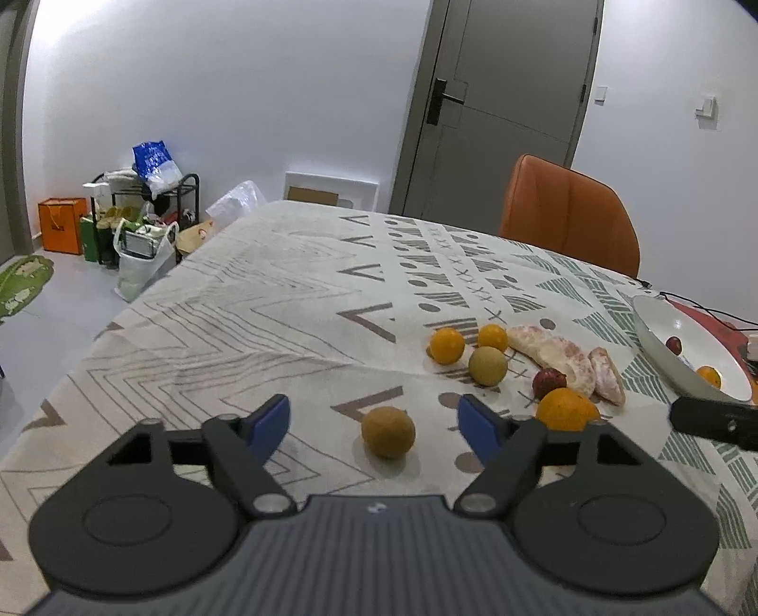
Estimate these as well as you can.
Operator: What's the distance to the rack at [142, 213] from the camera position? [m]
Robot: ~1.463 m
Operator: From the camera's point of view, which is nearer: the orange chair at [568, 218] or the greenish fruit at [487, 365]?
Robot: the greenish fruit
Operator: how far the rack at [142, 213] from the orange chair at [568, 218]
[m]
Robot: ~1.844 m
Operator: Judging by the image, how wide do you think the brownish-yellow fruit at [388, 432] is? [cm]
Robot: ~2.6 cm
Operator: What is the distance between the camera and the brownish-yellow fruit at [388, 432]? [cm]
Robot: ~16.0 cm
